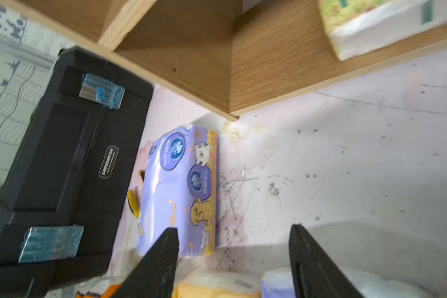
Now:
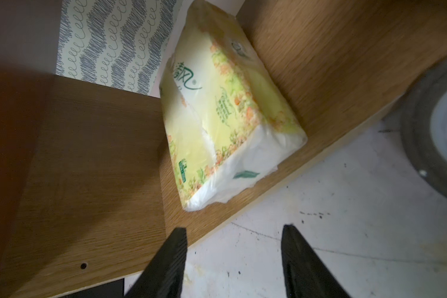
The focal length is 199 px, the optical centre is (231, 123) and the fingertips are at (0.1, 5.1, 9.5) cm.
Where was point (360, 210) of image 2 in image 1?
out of view
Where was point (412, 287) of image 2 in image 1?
out of view
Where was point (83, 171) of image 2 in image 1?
out of view
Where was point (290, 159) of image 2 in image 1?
out of view
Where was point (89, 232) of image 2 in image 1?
[181, 47]
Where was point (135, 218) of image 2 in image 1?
[212, 64]
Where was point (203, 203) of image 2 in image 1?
[359, 31]
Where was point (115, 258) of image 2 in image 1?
[196, 82]
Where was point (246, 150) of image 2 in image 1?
out of view
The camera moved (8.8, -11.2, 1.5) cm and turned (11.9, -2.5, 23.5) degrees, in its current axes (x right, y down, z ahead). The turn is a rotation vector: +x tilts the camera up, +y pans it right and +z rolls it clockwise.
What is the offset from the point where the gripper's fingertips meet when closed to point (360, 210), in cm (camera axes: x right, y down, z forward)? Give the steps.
In image 1: out of view, so can't triangulate
Estimated depth ≈ 11.2 cm
Right of the camera ≈ 7.3 cm
Down from the camera ≈ 4.6 cm
From the fingertips = (right, down, depth) − fingertips = (7.3, 4.6, 11.2) − (0.1, 5.1, 9.5) = (7.2, -0.5, 1.7) cm
Would the fingertips close on that exact spot? no
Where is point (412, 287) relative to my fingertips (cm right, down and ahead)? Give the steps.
In image 1: out of view, so can't triangulate
Estimated depth ≈ 9.2 cm
Right of the camera ≈ 8.4 cm
Down from the camera ≈ 7.1 cm
From the fingertips = (right, down, depth) − fingertips = (8.4, 7.1, 9.2) − (0.1, 5.1, 9.5) = (8.3, 2.0, -0.3) cm
Would the fingertips close on that exact spot? no
